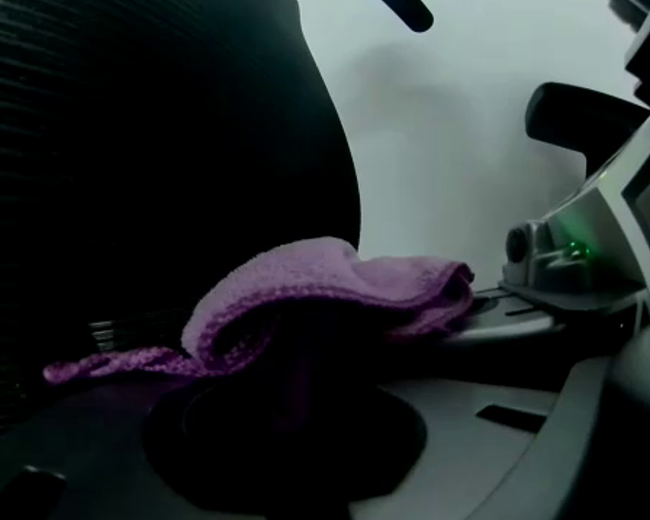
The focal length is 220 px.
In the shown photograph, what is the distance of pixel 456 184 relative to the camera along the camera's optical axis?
28.8cm

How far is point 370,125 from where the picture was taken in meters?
0.304

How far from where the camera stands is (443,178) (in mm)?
292

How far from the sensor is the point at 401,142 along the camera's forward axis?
29.8 centimetres

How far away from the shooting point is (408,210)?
12.34 inches

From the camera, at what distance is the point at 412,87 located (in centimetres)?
27.4

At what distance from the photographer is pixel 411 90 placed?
276 millimetres

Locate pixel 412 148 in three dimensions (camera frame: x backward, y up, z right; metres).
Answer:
(-0.295, 0.159, 0.133)

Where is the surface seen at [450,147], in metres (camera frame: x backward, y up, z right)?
(-0.279, 0.156, 0.185)

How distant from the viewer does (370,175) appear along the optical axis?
318 mm

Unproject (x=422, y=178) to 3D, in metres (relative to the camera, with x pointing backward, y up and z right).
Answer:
(-0.299, 0.114, 0.144)

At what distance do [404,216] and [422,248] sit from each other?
53 millimetres

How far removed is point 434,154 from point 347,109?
149mm

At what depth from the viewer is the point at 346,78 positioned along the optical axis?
0.296 m
